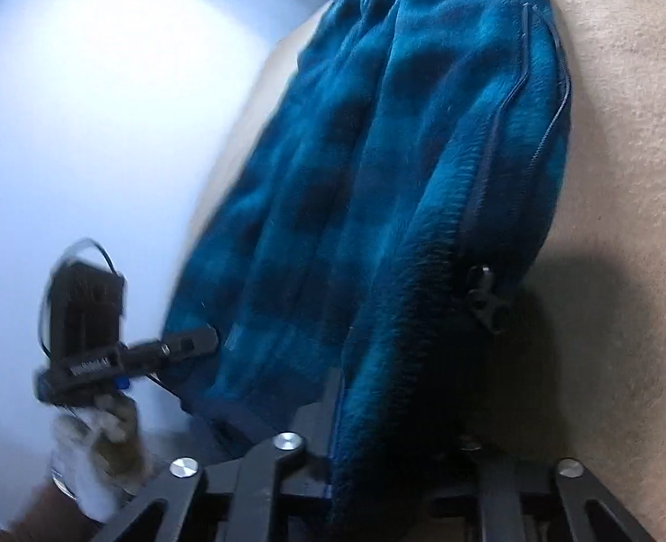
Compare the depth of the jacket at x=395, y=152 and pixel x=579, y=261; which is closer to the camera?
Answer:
Pixel x=579, y=261
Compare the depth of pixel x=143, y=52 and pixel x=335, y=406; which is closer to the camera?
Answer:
Pixel x=335, y=406
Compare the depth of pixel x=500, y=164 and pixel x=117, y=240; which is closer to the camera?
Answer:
Pixel x=500, y=164
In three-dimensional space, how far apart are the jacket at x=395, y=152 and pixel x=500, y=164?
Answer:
About 6.6cm
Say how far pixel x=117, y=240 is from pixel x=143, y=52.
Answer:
About 36.9cm
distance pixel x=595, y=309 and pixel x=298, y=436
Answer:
About 9.8cm
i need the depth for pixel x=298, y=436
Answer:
About 8.4cm
